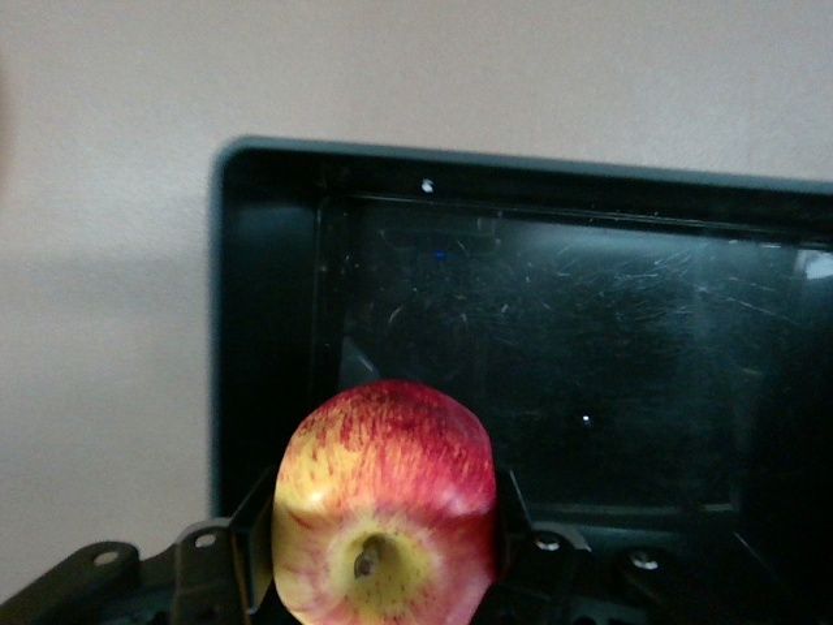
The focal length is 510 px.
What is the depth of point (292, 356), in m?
0.245
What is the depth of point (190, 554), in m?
0.108
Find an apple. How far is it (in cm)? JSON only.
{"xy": [385, 494], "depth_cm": 12.4}
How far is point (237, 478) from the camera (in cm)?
19.5
